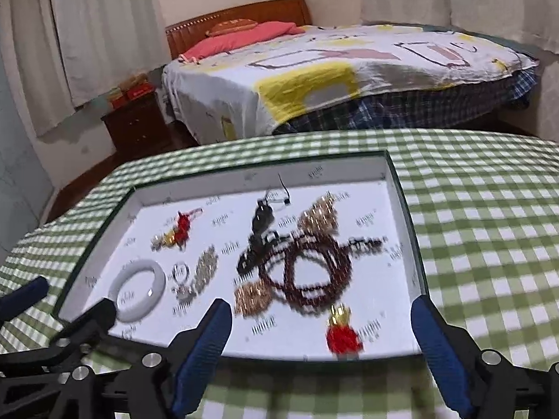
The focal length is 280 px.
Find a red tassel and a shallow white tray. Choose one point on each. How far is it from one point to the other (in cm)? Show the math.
Red tassel: at (341, 338), depth ≈ 16.3 cm
Shallow white tray: at (372, 209), depth ≈ 26.0 cm
Difference in the image plane ≈ 9.3 cm
Depth difference = 26.0 − 16.3 = 9.7 cm
Total distance = √(difference in the image plane² + depth difference²) = √(9.3² + 9.7²) = 13.4 cm
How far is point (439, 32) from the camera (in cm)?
121.7
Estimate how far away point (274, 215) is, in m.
0.273
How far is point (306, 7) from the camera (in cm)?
211.8
